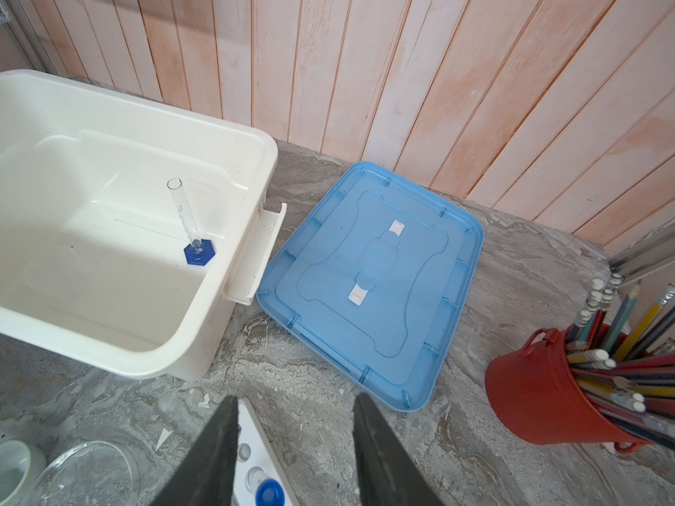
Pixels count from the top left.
Ignoring sideways offset, the blue lid seen at 364,285 is ahead of the fingertips along the tool axis by 0.270 m.
Relative to the gripper, the blue lid seen at 364,285 is on the right.
